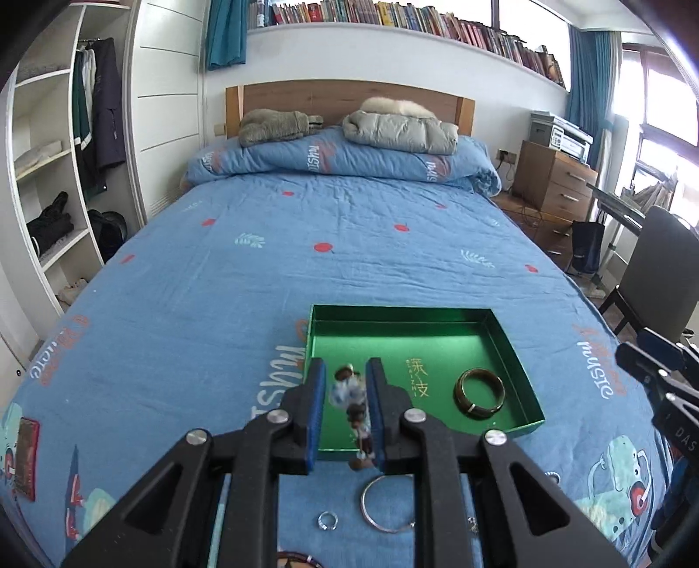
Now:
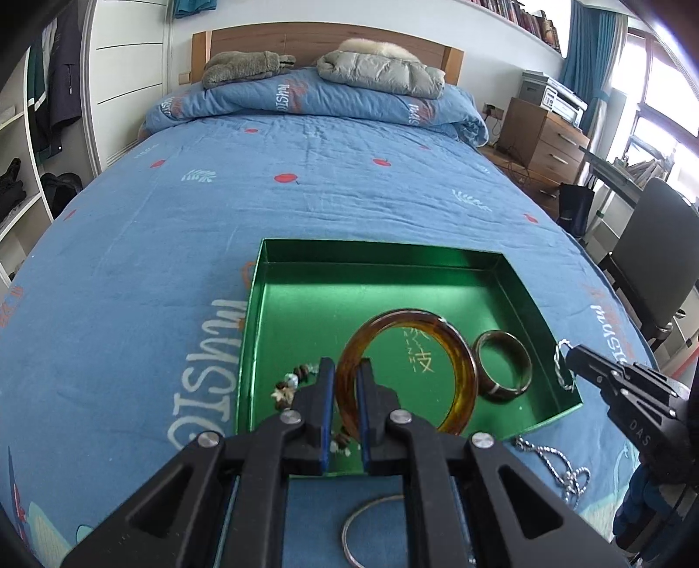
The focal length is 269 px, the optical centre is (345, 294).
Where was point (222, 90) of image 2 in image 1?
[258, 149]
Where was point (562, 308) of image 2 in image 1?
[547, 347]
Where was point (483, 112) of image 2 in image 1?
[497, 159]
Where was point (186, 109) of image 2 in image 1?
[225, 165]
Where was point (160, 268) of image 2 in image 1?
[231, 319]
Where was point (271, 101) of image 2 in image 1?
[303, 162]
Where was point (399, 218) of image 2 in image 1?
[413, 282]
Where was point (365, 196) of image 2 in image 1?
[387, 263]
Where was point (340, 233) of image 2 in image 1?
[367, 297]
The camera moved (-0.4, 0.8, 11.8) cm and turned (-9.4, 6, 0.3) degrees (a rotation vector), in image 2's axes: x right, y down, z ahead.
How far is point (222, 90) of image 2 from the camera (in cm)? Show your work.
In image 1: (258, 149)
Lens distortion: too large to triangulate
Depth ≈ 77.1 cm
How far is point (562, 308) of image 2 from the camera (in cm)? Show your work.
In image 1: (547, 347)
Lens distortion: too large to triangulate
Depth ≈ 30.8 cm
